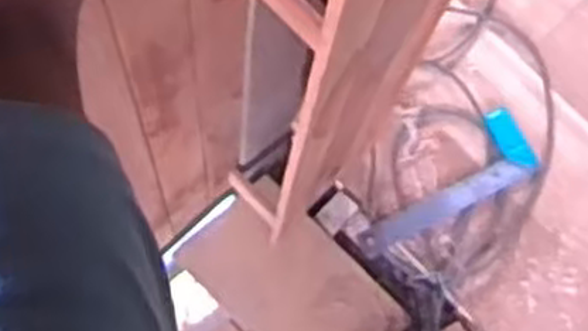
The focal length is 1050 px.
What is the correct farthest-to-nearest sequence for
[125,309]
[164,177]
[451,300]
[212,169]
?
[451,300]
[212,169]
[164,177]
[125,309]

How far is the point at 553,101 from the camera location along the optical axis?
5.232 feet

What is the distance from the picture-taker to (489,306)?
1.482 metres

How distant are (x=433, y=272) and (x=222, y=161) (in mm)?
370

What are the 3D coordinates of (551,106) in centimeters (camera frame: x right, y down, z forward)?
(38.5, -8.8, 159.0)

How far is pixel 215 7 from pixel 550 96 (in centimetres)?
88.4

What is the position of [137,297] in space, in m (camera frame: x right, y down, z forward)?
(-0.043, 0.037, 0.291)

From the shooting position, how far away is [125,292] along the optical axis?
0.286m

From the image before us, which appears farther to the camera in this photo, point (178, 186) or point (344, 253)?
point (344, 253)

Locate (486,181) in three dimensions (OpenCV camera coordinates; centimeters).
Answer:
(28.0, 2.3, 154.8)

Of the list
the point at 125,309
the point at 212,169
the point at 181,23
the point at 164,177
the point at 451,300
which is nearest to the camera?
the point at 125,309

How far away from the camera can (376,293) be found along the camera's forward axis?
147.8 cm

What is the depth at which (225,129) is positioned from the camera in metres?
1.192

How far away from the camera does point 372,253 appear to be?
151.1cm

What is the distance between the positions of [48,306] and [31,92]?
0.090 m

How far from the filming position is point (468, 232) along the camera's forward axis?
5.012 feet

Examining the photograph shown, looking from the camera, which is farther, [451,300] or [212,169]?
[451,300]

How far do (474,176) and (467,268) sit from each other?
136 mm

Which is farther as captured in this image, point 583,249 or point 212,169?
point 583,249

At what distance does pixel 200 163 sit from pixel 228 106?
0.509ft

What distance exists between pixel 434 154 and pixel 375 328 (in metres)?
0.273

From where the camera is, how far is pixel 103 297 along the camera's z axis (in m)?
0.278

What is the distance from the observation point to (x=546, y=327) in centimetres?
147.2
